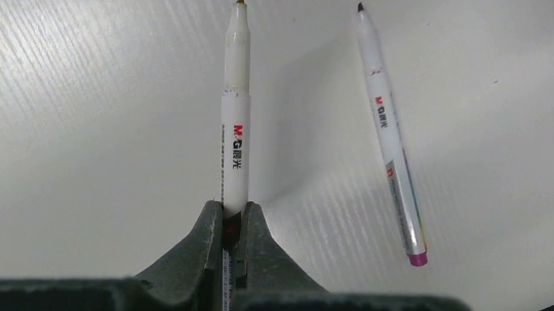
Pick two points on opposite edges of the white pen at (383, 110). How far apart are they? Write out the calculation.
Real size ~ 13.2 cm
Edge pixels: (359, 4), (419, 265)
Size in pixels = sqrt((419 - 359)**2 + (265 - 4)**2) = 268 px
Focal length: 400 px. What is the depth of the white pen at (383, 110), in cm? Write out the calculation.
Depth = focal length * real size / size in pixels = 400 * 13.2 / 268 = 19.7 cm
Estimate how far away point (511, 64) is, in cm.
19.6
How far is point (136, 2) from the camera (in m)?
0.183
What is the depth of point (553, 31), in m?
0.194
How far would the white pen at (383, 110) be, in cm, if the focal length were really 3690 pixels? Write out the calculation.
Depth = focal length * real size / size in pixels = 3690 * 13.2 / 268 = 181.7 cm
